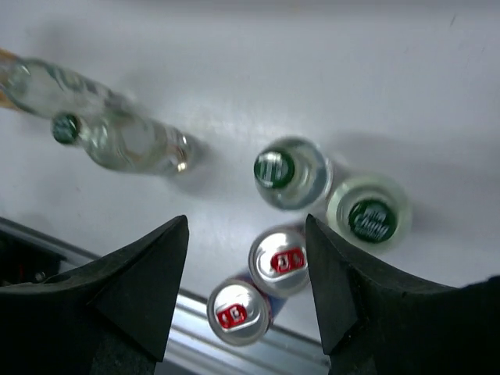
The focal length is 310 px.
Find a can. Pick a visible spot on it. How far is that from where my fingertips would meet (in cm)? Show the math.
Where the fingertips would meet: pixel (245, 224), depth ≈ 14.9 cm
Can: pixel (242, 312), depth ≈ 23.5 cm
Forward = object depth − fingertip depth = 23.5 − 14.9 = 8.6 cm
Right of the fingertips ≈ -0.5 cm
Down from the fingertips ≈ 7.9 cm
Straight-line distance = √(forward² + right² + down²) = √(8.6² + (-0.5)² + 7.9²) = 11.7 cm
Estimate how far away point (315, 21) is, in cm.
35.8
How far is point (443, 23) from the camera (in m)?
0.318
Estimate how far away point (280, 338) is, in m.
0.360
